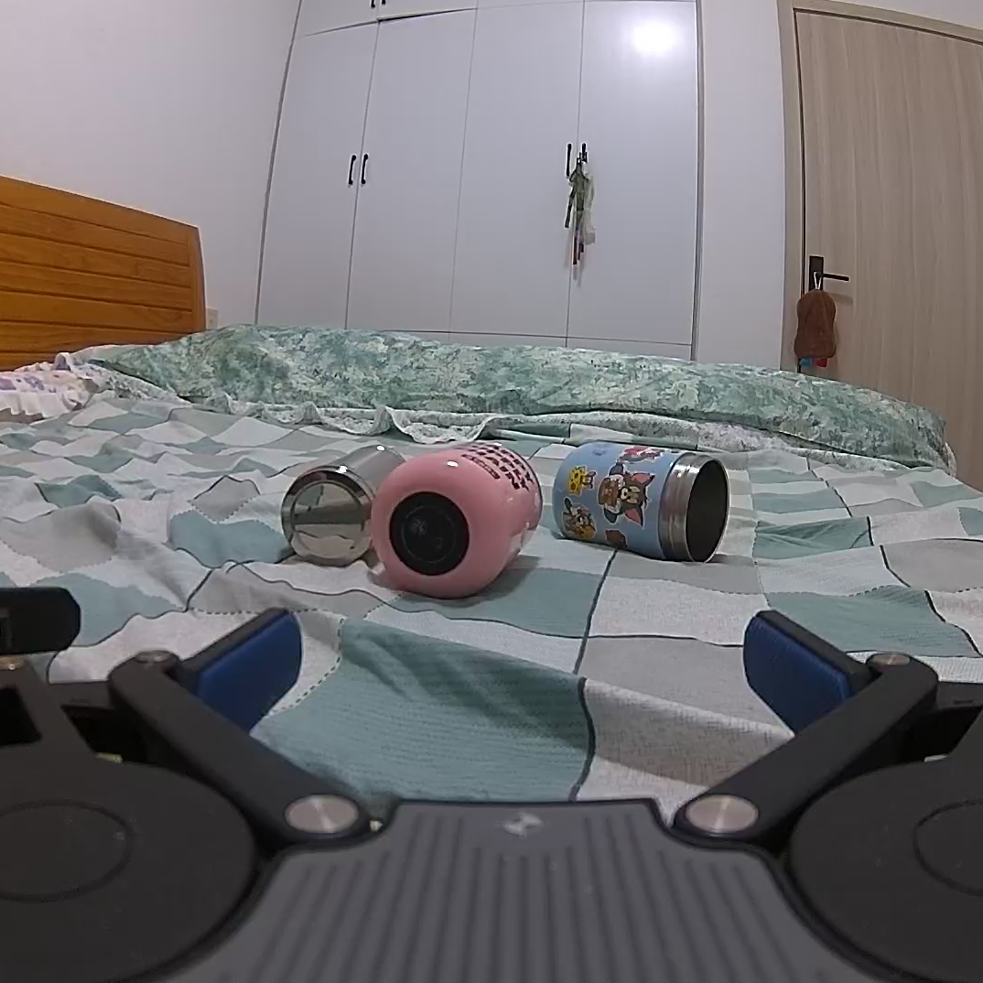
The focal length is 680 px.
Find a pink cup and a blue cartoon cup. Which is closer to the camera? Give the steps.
Pink cup: at (455, 513), depth ~ 34.6 cm
Blue cartoon cup: at (653, 502), depth ~ 44.2 cm
Depths: 34.6 < 44.2
Closer to the camera: pink cup
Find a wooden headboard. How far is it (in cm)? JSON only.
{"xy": [37, 286], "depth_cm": 139.3}
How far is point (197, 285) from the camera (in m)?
2.082
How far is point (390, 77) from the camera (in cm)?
233.5
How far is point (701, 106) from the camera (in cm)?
209.4
